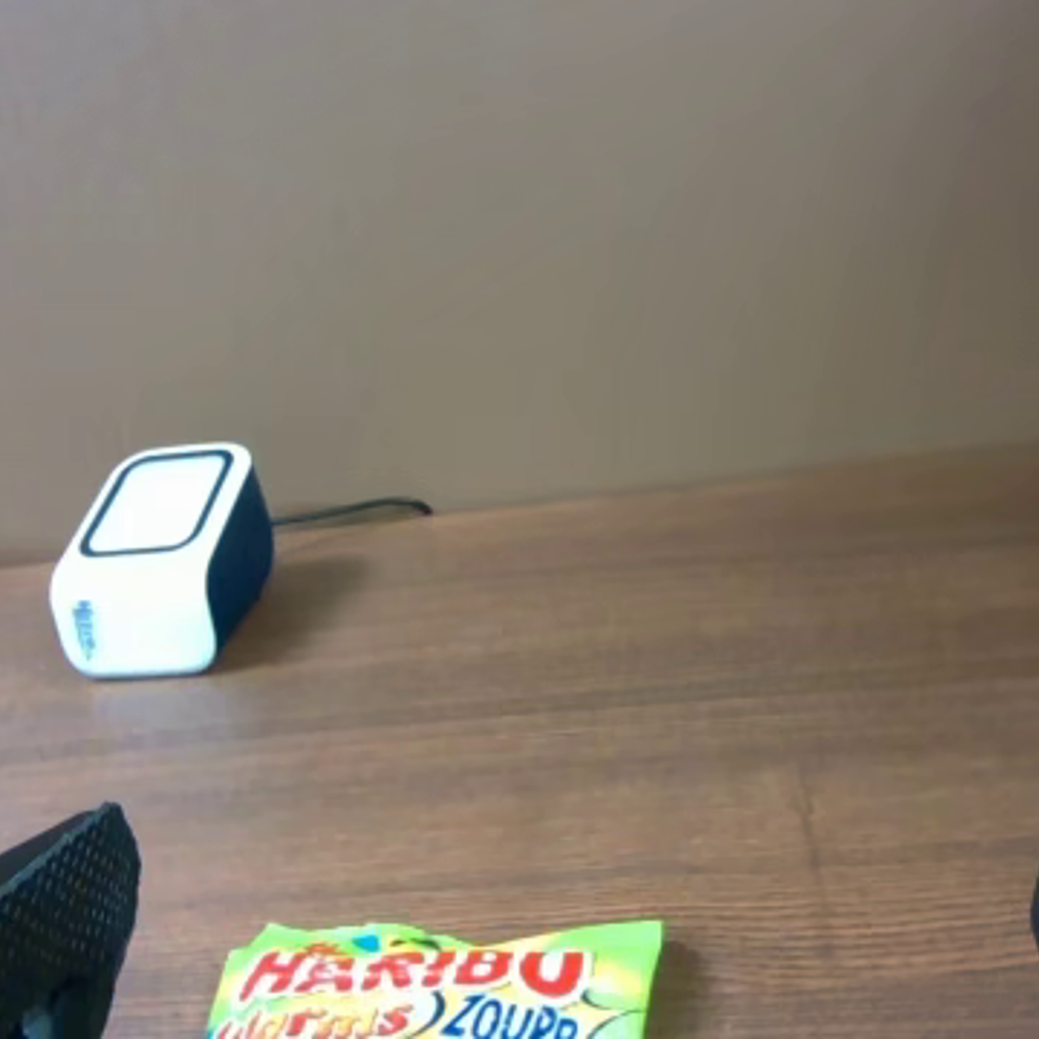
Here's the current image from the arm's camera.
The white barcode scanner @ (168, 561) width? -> Something like 110 mm.
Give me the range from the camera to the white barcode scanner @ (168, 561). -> About 482 mm from the camera.
